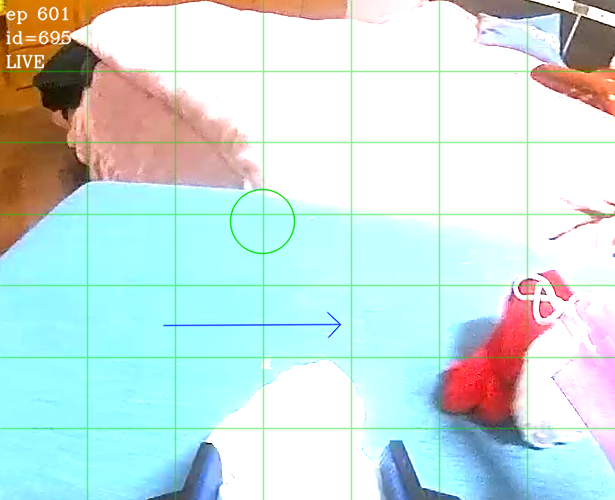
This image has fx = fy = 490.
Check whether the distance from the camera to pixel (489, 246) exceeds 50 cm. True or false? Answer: false
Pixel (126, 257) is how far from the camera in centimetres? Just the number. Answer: 32
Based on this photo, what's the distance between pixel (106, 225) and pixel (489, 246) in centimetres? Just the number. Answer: 31
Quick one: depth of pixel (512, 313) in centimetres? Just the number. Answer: 24
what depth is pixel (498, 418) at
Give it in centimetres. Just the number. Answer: 22
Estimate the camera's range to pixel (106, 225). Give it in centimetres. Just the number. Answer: 35
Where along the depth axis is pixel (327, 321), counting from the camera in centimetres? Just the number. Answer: 28
